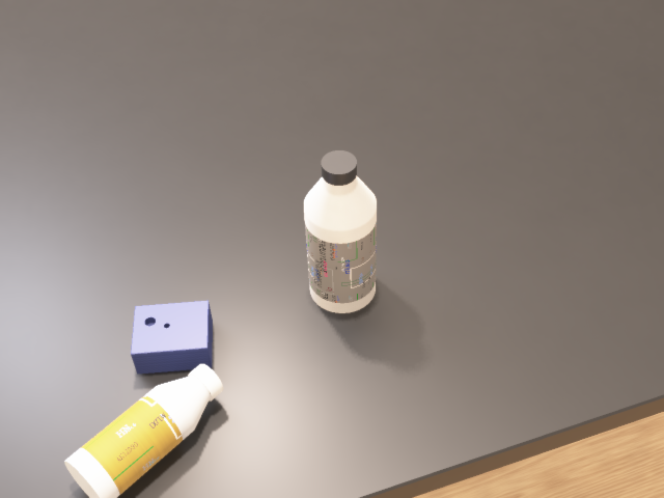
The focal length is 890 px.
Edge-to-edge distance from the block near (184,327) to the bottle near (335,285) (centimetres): 9.7 centimeters
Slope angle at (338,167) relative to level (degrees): 0°
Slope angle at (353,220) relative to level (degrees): 59°
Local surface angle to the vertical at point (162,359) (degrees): 0°
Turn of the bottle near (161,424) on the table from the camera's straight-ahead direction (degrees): 44°
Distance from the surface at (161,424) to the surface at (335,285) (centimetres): 20.2 centimeters
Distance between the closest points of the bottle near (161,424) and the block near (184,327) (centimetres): 1.7 centimeters
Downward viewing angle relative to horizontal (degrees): 47°
